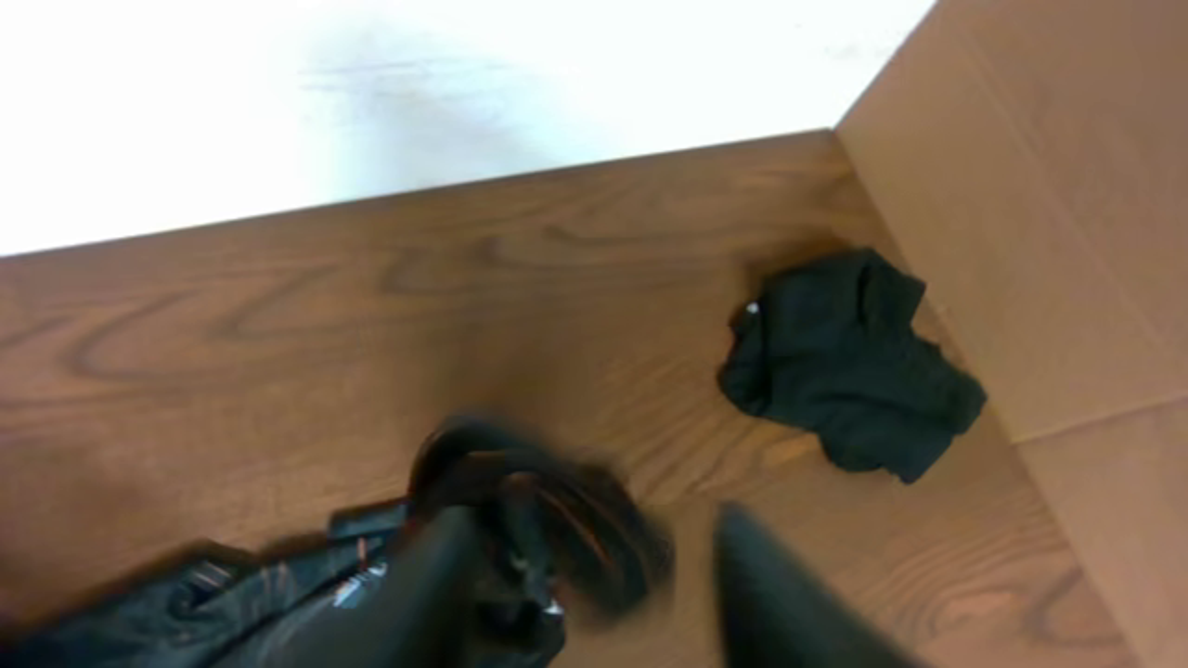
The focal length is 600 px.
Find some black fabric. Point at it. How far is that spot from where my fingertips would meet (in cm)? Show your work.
Where the fingertips would meet: pixel (587, 552), depth ≈ 9.5 cm
Black fabric: pixel (830, 372), depth ≈ 53.1 cm
Forward = object depth - fingertip depth = 53.1 - 9.5 = 43.6 cm
Right of the fingertips ≈ 21.4 cm
Down from the fingertips ≈ 0.2 cm
Straight-line distance = √(forward² + right² + down²) = √(43.6² + 21.4² + 0.2²) = 48.6 cm
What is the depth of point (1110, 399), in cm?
51.7
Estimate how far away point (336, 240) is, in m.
0.55
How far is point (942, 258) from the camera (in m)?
0.64
